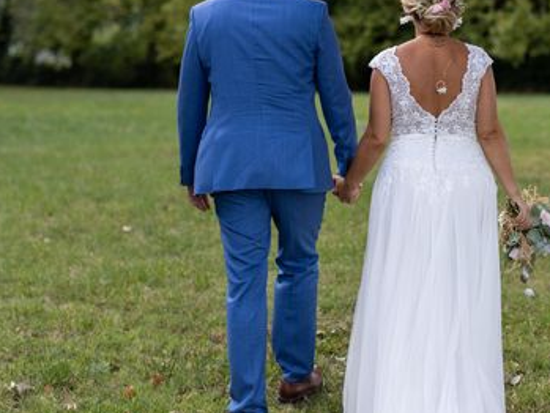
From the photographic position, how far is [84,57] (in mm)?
46624

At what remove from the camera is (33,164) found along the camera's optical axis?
49.9 feet

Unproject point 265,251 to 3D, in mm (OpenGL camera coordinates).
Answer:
(-41, -198, -5014)

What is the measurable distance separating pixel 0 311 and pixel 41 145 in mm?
10823

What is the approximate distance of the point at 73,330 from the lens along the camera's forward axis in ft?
22.7

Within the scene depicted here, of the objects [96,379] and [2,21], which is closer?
[96,379]

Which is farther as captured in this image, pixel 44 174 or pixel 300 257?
pixel 44 174

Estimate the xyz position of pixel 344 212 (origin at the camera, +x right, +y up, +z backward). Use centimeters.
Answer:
(68, -5, -1109)

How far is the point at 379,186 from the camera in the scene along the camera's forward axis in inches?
185

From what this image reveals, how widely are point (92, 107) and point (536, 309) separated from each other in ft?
71.4

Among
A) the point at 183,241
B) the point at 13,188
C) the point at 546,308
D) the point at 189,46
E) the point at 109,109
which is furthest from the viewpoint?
the point at 109,109

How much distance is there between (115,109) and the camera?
2714 cm

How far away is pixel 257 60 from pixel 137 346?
2322 mm

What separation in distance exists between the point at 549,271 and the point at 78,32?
1541 inches

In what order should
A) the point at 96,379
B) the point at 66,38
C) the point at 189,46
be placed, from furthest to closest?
the point at 66,38, the point at 96,379, the point at 189,46

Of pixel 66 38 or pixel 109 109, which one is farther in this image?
pixel 66 38

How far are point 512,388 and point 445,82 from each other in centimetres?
189

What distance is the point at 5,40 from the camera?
4818cm

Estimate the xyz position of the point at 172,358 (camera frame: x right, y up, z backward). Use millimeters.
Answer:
(-564, -840, -6325)

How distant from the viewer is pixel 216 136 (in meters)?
4.90

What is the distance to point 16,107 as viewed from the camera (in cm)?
2805

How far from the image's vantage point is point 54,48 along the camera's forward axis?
4733 cm

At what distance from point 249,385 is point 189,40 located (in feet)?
5.03
